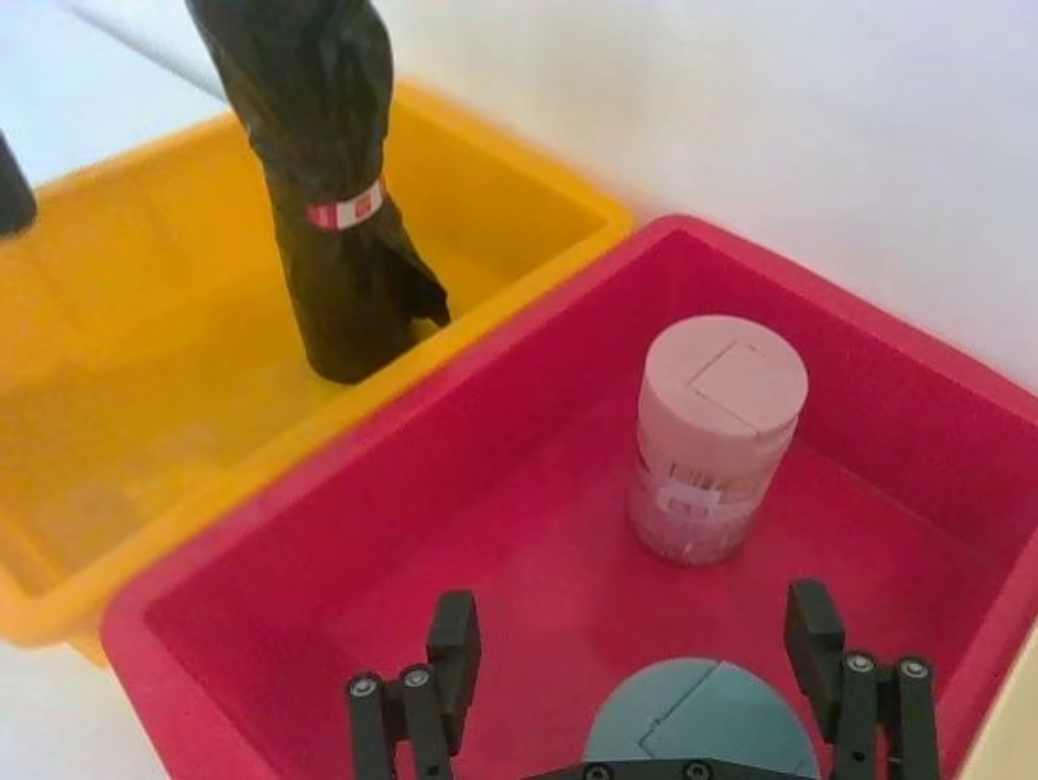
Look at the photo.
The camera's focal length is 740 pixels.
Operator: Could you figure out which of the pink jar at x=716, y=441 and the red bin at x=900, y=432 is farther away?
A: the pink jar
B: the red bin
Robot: B
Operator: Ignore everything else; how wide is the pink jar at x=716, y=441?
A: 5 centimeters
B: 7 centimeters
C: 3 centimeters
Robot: A
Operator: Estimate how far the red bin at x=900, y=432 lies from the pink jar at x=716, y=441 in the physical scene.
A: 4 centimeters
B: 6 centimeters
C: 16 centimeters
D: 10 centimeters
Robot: D
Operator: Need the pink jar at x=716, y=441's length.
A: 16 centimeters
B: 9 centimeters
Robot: B
